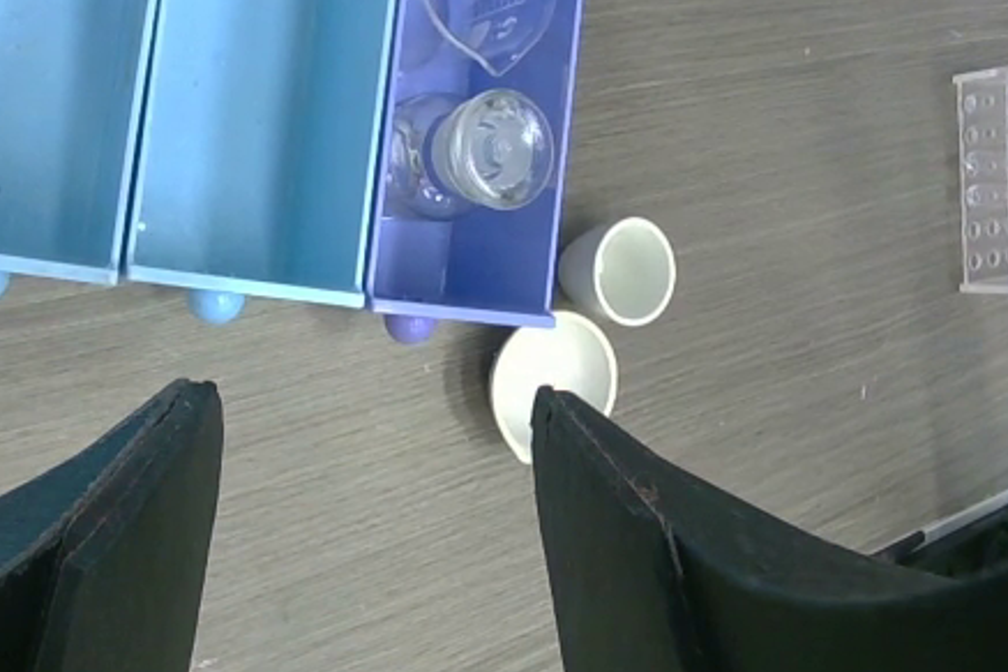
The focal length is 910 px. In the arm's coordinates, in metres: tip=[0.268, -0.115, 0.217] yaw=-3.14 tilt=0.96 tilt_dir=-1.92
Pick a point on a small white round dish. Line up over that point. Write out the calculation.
Small white round dish: pixel (568, 356)
Spot straight below the gripper: (136, 335)
Error right in the picture ≈ 0.182 m
Error up in the picture ≈ -0.012 m
Picture right, in the arm's axes = (cos(yaw), sin(yaw)) = (cos(-3.14), sin(-3.14)) = (-1.000, -0.002)
Picture up, in the arm's axes = (-sin(yaw), cos(yaw)) = (0.002, -1.000)
Move = error right × picture right + error up × picture up = 0.182 × (-1.000, -0.002) + (-0.012) × (0.002, -1.000) = (-0.182, 0.012) m
Target = tip + move = (0.268, -0.115) + (-0.182, 0.012) = (0.086, -0.103) m
Distance to move = √((-0.182)² + 0.012²) = 0.182 m
Lined up to begin with (within 0.02 m)? 0.182 ≥ 0.02, so no
